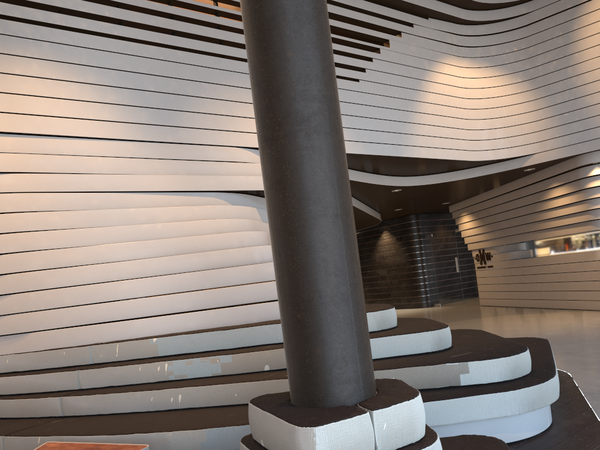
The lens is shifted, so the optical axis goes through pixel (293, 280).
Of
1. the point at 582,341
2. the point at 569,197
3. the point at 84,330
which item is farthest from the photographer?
the point at 569,197

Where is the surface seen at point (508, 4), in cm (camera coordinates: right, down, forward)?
(362, -467, 874)

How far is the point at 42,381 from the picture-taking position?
4397mm

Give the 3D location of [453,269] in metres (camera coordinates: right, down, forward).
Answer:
(4.38, -0.30, 14.20)

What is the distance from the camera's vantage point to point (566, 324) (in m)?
8.16

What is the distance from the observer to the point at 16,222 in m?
4.62

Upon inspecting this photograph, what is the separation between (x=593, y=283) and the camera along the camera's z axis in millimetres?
9372

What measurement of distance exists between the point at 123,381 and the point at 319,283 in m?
2.73

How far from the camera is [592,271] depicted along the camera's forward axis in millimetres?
9359

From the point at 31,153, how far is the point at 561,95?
804 centimetres

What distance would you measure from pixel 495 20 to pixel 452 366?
7.74m

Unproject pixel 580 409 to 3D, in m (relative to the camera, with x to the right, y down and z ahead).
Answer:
(2.17, 0.97, 3.91)

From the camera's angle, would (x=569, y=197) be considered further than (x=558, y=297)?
No

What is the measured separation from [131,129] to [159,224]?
106 cm

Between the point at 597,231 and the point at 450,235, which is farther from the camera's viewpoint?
the point at 450,235

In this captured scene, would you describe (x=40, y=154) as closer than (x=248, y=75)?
Yes

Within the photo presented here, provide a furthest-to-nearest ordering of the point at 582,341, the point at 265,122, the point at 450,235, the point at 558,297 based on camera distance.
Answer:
the point at 450,235 → the point at 558,297 → the point at 582,341 → the point at 265,122

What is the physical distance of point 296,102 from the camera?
82.1 inches

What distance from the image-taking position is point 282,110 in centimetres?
210

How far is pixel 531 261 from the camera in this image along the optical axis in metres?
11.0

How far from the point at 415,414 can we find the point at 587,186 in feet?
27.6

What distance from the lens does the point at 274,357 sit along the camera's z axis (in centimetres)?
402

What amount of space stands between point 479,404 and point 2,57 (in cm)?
491
